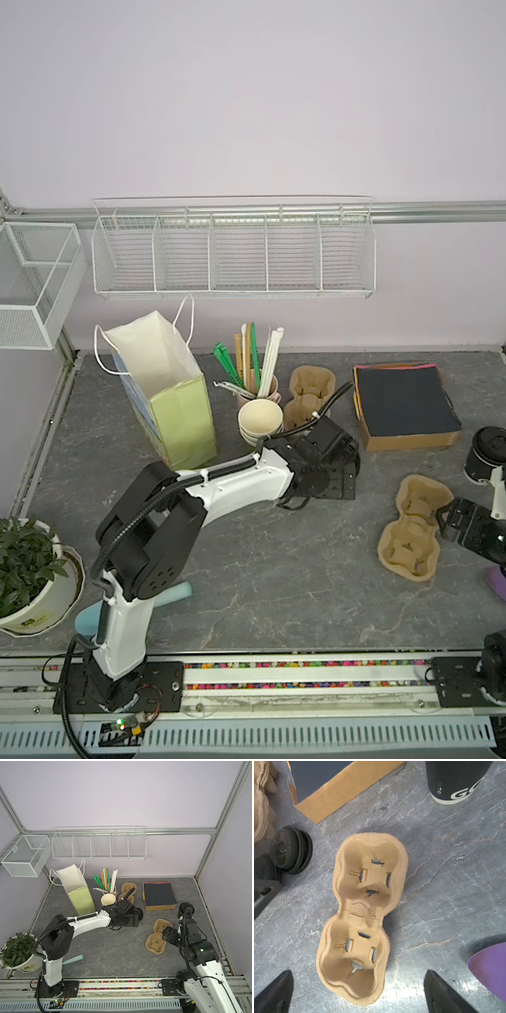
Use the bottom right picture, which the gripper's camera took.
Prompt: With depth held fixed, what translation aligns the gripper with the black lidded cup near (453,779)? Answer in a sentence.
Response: Centering the claw on the black lidded cup near (453,779) means moving it 0.109 m to the right and 0.116 m up.

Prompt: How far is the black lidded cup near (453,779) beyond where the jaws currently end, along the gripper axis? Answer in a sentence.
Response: The approach-axis offset between the TCP and the black lidded cup near (453,779) is 0.143 m.

